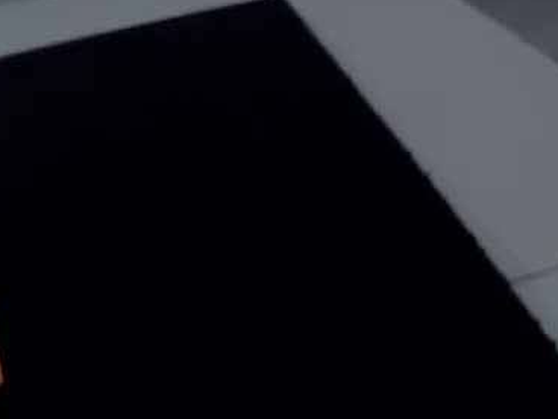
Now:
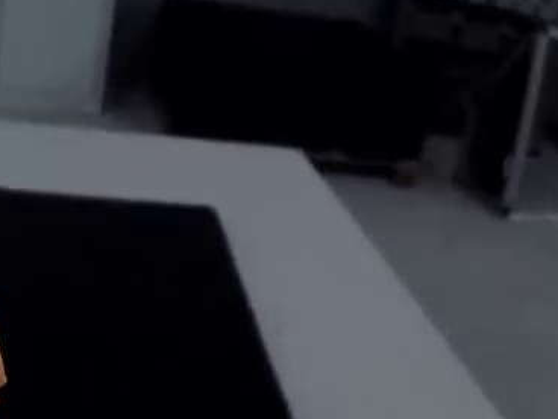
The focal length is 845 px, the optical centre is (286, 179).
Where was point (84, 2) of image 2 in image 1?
out of view
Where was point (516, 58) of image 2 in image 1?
out of view
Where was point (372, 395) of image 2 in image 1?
[486, 119]
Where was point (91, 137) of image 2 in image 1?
out of view
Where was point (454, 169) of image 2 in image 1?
out of view
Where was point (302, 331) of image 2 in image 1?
[399, 78]
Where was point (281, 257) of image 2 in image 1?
[361, 21]
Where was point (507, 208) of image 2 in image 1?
out of view
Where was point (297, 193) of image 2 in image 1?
out of view
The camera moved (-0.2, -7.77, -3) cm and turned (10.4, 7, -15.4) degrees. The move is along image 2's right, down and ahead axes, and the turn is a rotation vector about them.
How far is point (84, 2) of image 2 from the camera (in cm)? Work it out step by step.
Same point in image 1: out of view, so can't triangulate
Depth by eye ≈ 332.5 cm
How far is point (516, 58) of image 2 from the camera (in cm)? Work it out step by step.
Same point in image 1: out of view, so can't triangulate
Depth by eye ≈ 340.1 cm
